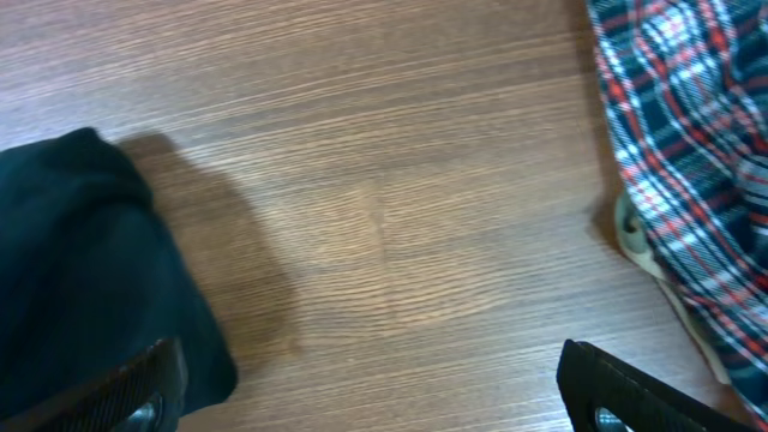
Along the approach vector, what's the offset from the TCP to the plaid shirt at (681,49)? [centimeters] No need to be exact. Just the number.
19
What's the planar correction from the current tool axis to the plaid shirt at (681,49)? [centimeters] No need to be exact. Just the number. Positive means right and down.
(+19, -7)
